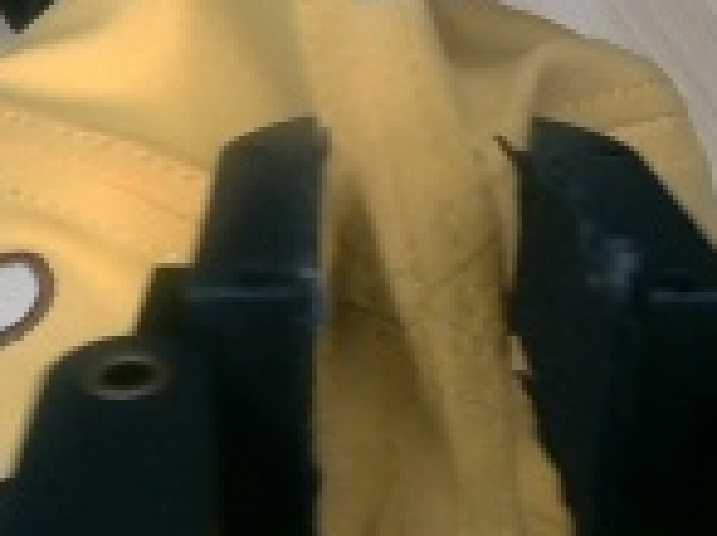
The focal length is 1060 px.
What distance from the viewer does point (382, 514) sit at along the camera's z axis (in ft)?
0.326

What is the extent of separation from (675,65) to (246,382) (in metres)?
0.418

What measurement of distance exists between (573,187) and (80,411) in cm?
4.7

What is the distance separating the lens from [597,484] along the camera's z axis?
3.29 inches

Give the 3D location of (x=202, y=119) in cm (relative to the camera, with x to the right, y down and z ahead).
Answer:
(-1.8, -1.7, 12.0)

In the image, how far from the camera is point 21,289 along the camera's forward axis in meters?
0.118

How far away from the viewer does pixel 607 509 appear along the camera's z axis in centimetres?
8.4

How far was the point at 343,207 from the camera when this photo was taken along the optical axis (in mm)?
99

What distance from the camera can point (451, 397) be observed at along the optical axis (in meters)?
0.096

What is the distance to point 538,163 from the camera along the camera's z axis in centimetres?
9.8

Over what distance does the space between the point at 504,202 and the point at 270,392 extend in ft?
0.115

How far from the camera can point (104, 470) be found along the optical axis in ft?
0.210

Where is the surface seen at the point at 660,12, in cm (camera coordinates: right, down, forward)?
(13.3, -11.3, 46.3)

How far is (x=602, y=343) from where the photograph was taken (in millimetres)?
81

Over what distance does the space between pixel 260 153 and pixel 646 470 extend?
43mm

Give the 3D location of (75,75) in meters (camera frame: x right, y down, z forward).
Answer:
(-0.035, -0.024, 0.127)
